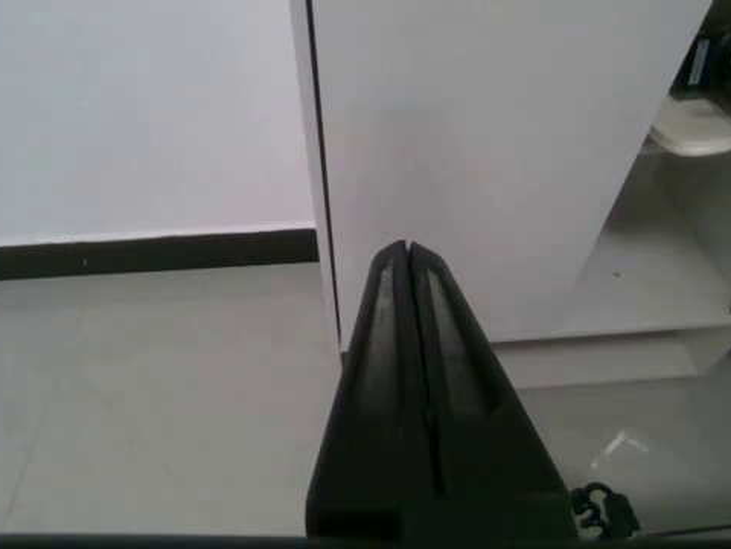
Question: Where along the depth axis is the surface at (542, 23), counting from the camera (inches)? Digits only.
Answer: 10

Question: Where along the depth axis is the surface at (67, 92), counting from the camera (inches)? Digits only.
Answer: 20

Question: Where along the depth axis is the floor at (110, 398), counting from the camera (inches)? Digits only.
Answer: 23

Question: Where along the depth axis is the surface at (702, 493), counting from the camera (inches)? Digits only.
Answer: 21

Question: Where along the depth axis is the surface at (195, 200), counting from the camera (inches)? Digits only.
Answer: 24

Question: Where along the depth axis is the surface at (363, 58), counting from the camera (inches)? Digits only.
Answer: 10

